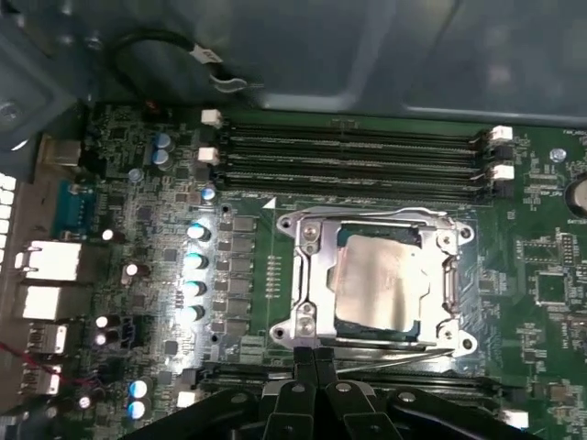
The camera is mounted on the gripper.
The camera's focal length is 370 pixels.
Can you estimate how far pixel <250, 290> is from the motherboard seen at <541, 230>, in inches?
6.1 inches
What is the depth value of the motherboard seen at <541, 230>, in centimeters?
19.1 centimeters
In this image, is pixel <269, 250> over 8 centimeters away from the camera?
Yes
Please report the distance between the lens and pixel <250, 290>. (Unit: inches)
7.2 inches
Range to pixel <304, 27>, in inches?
5.5 inches
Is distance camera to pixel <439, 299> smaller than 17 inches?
Yes
